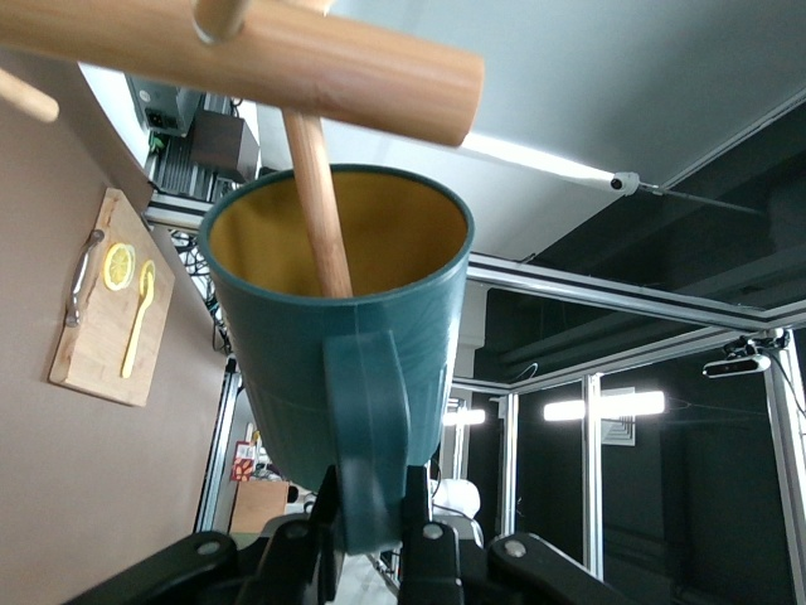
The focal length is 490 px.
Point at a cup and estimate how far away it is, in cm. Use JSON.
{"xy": [348, 374], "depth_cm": 11.2}
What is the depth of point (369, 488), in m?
0.121
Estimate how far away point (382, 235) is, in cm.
18.3
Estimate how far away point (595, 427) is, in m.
1.405
